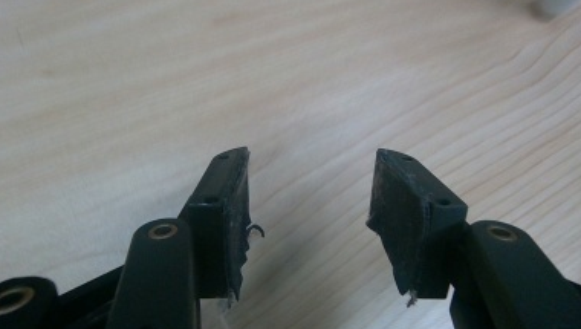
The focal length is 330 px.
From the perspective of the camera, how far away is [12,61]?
163 millimetres

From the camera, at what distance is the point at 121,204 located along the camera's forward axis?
135mm

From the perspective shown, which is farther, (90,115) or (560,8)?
(560,8)

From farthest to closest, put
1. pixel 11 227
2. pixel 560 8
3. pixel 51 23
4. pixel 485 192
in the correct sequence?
pixel 560 8, pixel 51 23, pixel 485 192, pixel 11 227

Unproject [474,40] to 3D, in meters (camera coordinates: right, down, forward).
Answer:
(0.107, -0.072, 0.195)

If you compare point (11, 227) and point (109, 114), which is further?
point (109, 114)

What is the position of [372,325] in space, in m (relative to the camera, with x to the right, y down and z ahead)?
(0.030, 0.059, 0.123)

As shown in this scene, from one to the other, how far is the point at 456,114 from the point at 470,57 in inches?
1.69

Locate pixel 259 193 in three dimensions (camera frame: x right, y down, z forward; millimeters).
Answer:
(-14, 12, 142)

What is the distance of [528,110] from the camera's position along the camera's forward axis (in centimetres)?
17.4

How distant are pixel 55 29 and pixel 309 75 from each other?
139 mm

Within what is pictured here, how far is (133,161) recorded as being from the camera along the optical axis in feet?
0.473

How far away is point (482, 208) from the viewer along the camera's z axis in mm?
147

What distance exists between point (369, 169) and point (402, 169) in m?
0.060

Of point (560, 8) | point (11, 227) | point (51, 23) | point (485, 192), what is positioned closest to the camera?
point (11, 227)

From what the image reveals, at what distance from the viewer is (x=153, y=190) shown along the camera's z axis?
0.139 m

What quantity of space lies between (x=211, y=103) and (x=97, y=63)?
0.213ft

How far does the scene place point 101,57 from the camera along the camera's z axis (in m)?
0.169

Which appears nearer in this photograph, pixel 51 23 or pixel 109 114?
pixel 109 114

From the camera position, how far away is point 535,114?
0.570 feet

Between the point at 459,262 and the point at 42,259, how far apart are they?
0.466 feet

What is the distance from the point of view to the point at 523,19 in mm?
207

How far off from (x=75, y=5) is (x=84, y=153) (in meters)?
0.099
